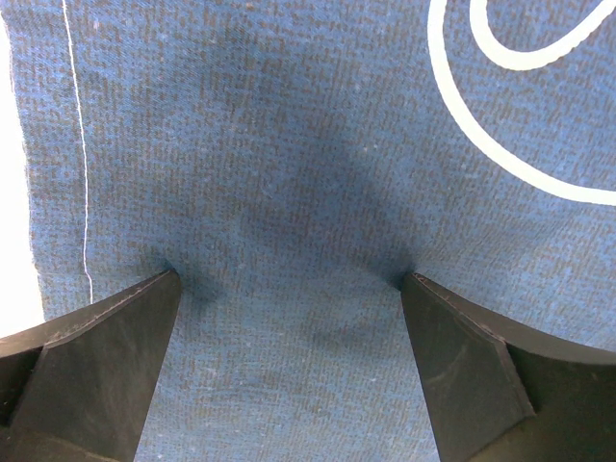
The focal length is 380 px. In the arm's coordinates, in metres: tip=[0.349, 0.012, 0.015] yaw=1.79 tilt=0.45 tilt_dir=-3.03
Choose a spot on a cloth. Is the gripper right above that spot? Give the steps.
Cloth: at (285, 151)
Spot straight below the gripper: (290, 279)
Error right in the image ≈ -0.001 m
Error up in the image ≈ 0.051 m
Image right, in the arm's axes = (cos(yaw), sin(yaw)) = (cos(1.79), sin(1.79)) = (-0.217, 0.976)
Image up, in the arm's axes = (-sin(yaw), cos(yaw)) = (-0.976, -0.217)
Move = error right × image right + error up × image up = -0.001 × (-0.217, 0.976) + 0.051 × (-0.976, -0.217) = (-0.050, -0.012) m
New position = tip + move = (0.349, 0.012) + (-0.050, -0.012) = (0.299, 0.000) m
Length of the move = √((-0.050)² + (-0.012)²) = 0.051 m
Lined up (within 0.02 m)? 0.051 ≥ 0.02, so no
